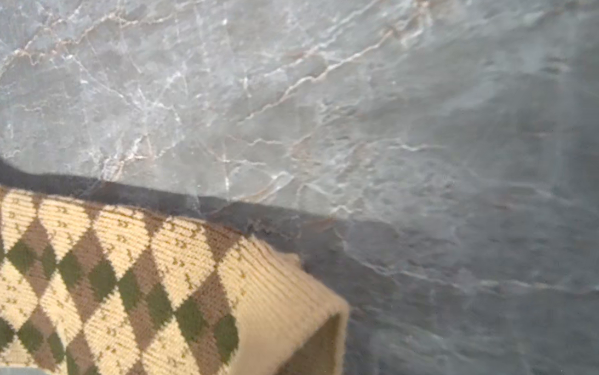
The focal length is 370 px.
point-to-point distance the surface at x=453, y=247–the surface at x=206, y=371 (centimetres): 8.1
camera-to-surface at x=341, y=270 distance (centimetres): 11.1
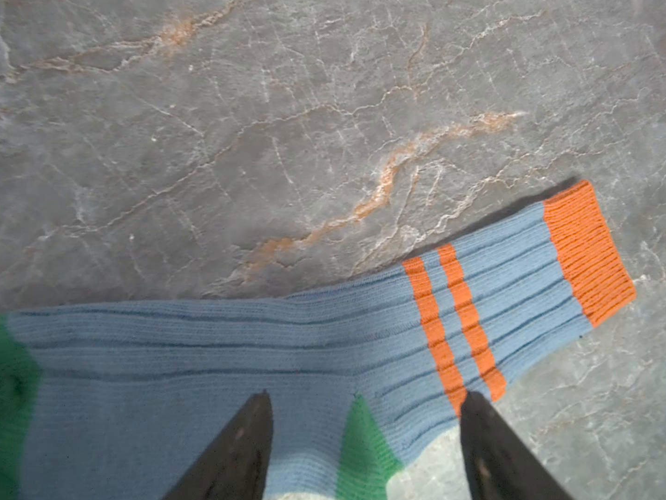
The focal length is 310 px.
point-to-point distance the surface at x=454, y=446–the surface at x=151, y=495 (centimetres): 12.6
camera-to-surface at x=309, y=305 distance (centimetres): 14.3
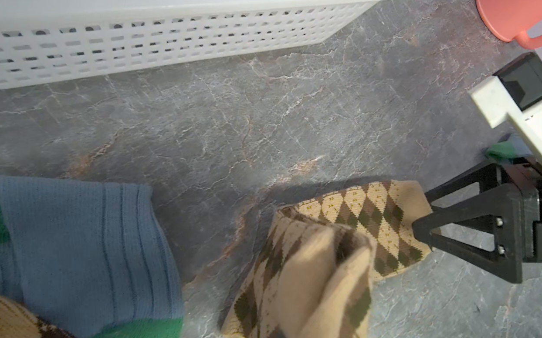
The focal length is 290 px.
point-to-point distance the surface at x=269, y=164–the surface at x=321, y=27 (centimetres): 12.1
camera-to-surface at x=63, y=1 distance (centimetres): 12.5
